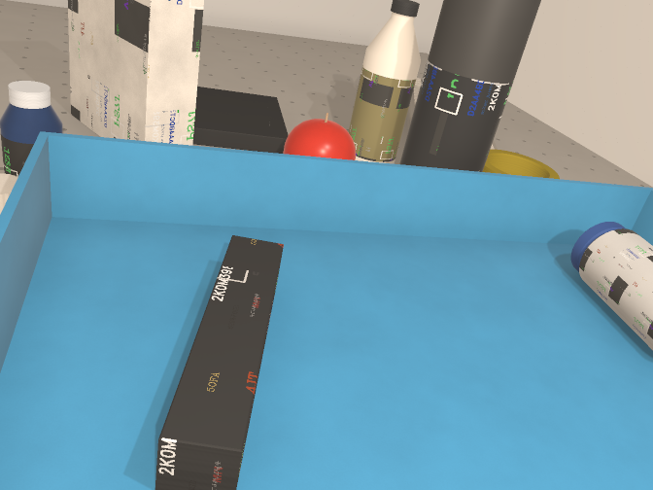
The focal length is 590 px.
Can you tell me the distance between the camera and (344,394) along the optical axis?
381 millimetres

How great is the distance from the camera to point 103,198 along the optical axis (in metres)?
0.498

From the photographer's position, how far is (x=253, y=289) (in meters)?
0.395

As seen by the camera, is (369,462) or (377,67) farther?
(377,67)

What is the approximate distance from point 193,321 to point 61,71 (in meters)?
0.571

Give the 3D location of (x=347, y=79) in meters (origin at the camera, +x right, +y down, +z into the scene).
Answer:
(0.038, -0.304, 1.085)

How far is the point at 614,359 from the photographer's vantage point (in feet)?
1.543

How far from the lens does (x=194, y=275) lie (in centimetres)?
46.2

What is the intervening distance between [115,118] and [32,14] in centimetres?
59.2

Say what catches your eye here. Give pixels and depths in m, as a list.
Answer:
- box [238, 121]: 0.728 m
- jar [652, 295]: 0.473 m
- bottle [386, 87]: 0.667 m

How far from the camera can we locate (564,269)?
0.588 m

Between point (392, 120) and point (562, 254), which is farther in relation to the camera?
point (392, 120)

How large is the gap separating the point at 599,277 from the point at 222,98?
516 millimetres

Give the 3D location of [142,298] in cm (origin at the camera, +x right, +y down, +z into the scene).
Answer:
(-13.2, 3.9, 42.6)

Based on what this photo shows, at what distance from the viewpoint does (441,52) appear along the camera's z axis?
561mm

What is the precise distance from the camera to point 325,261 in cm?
51.7

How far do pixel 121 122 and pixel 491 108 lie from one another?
14.72 inches
